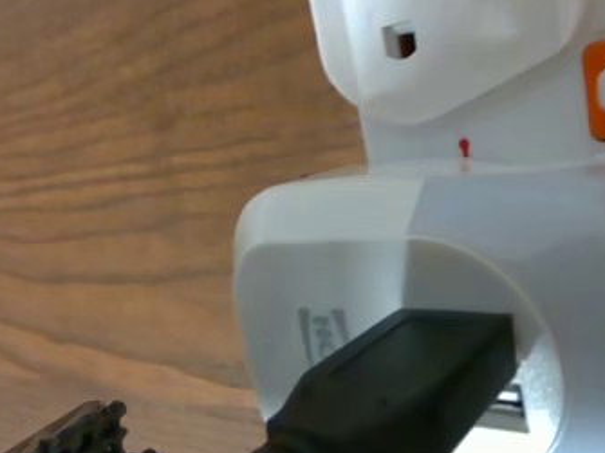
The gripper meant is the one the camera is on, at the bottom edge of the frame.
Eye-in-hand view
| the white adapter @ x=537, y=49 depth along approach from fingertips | 0.9 in |
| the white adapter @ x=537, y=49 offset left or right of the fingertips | 1.0 in right |
